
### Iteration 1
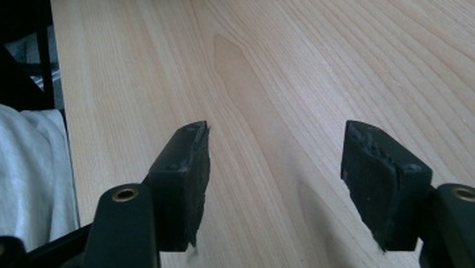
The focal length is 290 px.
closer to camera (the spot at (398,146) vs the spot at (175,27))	spot at (398,146)
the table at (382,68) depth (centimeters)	17
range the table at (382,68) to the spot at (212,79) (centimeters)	11
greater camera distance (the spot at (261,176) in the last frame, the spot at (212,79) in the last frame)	spot at (212,79) in the last frame

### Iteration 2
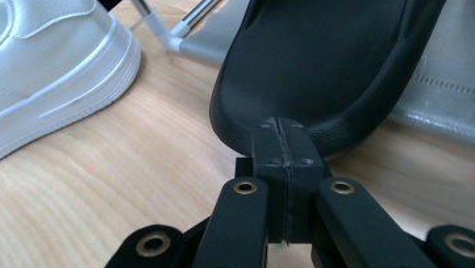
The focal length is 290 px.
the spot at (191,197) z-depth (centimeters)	16
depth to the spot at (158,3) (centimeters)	31

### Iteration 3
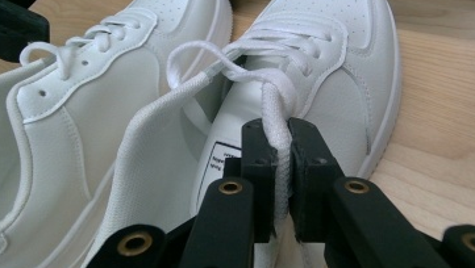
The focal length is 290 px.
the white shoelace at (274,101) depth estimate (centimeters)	11

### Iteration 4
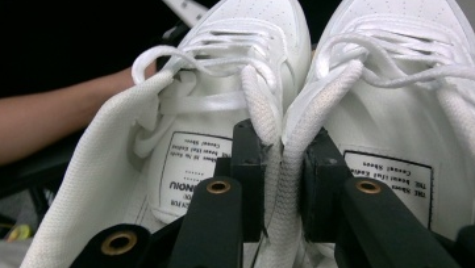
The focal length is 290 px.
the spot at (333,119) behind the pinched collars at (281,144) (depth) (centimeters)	3
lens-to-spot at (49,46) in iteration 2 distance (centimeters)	19
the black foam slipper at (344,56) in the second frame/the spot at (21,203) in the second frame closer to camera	black foam slipper at (344,56) in the second frame
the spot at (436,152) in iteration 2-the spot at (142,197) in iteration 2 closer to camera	spot at (436,152) in iteration 2
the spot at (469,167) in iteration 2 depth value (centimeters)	11
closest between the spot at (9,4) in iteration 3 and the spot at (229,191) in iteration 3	spot at (229,191) in iteration 3
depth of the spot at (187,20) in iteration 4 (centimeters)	31
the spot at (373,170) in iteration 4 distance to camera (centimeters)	12
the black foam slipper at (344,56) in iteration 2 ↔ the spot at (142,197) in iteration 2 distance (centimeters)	13
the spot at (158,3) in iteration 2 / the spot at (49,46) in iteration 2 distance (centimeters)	15
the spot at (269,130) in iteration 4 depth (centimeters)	9
